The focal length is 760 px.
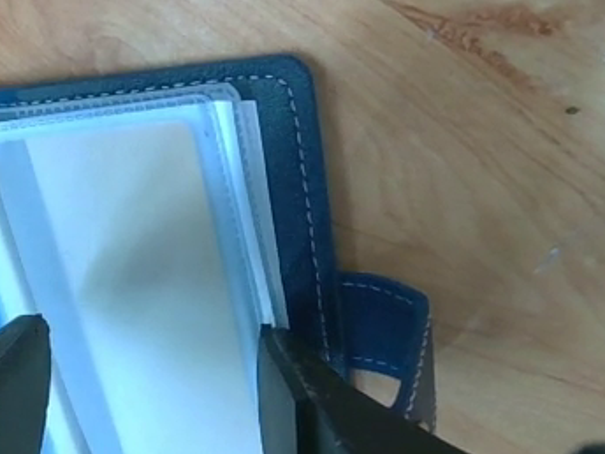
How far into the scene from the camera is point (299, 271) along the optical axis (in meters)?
0.143

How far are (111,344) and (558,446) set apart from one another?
0.300 feet

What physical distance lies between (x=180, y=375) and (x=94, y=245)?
3.4 centimetres

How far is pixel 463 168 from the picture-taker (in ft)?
0.430

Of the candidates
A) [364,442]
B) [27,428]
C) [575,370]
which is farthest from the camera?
[575,370]

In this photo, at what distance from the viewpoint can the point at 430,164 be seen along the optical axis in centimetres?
13.2

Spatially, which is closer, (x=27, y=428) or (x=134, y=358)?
(x=27, y=428)

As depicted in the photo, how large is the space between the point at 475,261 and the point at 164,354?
67 millimetres

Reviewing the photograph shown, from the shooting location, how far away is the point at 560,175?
0.128 meters

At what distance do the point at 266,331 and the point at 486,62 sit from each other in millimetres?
59

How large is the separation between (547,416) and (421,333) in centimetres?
3.1

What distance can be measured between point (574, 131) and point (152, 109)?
2.77 inches

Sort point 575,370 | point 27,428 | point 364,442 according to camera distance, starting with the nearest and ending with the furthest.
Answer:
point 364,442
point 27,428
point 575,370

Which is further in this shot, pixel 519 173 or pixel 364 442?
pixel 519 173

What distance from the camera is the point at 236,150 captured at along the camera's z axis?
0.447 feet

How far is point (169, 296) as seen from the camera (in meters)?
0.153

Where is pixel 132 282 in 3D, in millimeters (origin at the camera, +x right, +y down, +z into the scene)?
(-35, 12, 153)

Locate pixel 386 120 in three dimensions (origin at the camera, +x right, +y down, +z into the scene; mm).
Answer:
(13, -18, 131)

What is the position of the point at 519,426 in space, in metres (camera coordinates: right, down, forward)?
(0.041, 0.038, 0.151)

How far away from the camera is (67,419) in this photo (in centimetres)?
17.3

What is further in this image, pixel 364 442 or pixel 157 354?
pixel 157 354

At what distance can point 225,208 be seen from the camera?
14.2 centimetres

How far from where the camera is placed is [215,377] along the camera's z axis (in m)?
0.159
